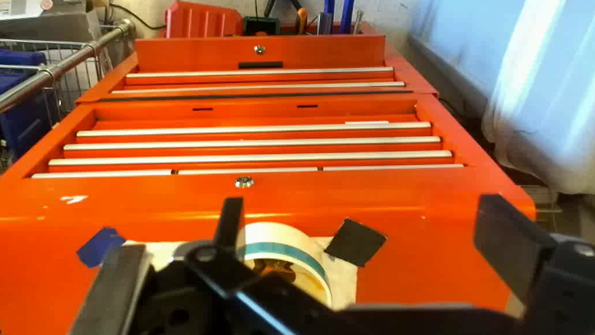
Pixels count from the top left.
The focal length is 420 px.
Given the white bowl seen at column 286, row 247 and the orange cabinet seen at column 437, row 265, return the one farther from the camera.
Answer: The orange cabinet
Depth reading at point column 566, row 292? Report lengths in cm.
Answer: Around 9.3 centimeters
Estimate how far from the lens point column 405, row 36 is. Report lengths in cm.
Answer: Around 130.4 centimeters
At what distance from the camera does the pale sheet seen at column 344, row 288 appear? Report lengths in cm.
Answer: Around 47.1 centimeters
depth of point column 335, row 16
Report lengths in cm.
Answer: Around 122.0 centimeters
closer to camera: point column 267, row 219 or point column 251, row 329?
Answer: Point column 251, row 329
